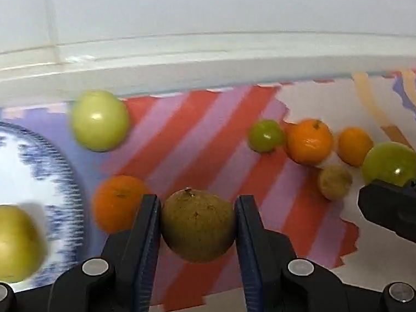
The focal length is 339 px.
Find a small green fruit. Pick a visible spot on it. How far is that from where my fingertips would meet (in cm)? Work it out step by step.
Where the fingertips would meet: pixel (196, 206), depth: about 13.1 cm
Small green fruit: pixel (267, 136), depth: about 27.0 cm
Ahead = object depth - fingertip depth = 27.0 - 13.1 = 13.9 cm
Right of the fingertips: about 5.7 cm
Down from the fingertips: about -2.1 cm
Total distance = sqrt(ahead^2 + right^2 + down^2) = sqrt(13.9^2 + 5.7^2 + (-2.1)^2) = 15.2 cm
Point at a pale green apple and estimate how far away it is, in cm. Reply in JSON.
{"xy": [99, 120], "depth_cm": 24.7}
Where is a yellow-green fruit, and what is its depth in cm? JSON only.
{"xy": [6, 242], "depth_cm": 15.6}
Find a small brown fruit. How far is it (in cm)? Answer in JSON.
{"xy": [335, 182], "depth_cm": 23.6}
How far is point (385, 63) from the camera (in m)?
0.36
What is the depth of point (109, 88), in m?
0.30
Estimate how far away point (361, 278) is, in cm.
19.9
